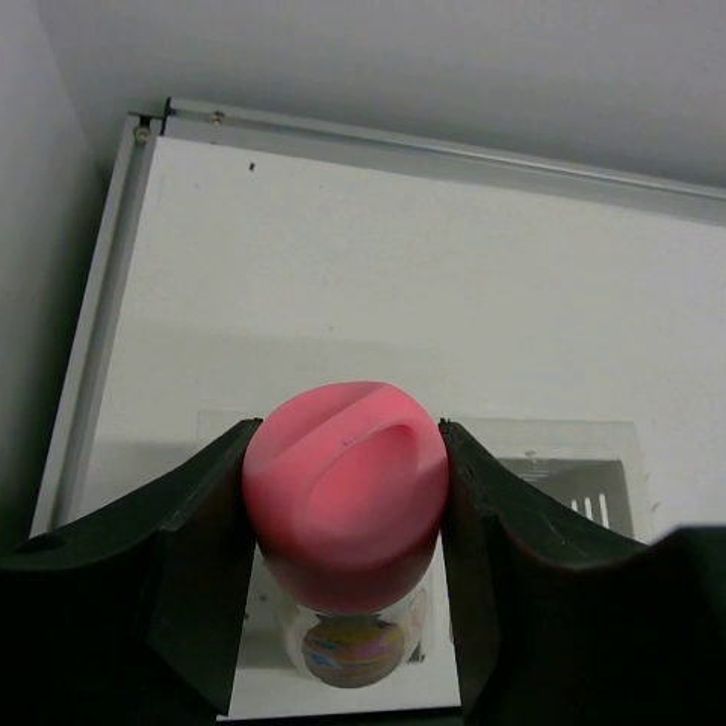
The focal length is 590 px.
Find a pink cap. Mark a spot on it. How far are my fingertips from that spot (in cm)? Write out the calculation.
Where the fingertips would meet: at (346, 437), depth: about 14.9 cm
Pink cap: at (345, 465), depth: about 11.5 cm
Forward = object depth - fingertip depth = 11.5 - 14.9 = -3.4 cm
Right of the fingertips: about 0.1 cm
Down from the fingertips: about 0.1 cm
Total distance = sqrt(forward^2 + right^2 + down^2) = sqrt((-3.4)^2 + 0.1^2 + 0.1^2) = 3.4 cm
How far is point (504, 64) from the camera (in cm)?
43.2
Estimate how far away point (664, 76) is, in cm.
43.4
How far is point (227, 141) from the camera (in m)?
0.44
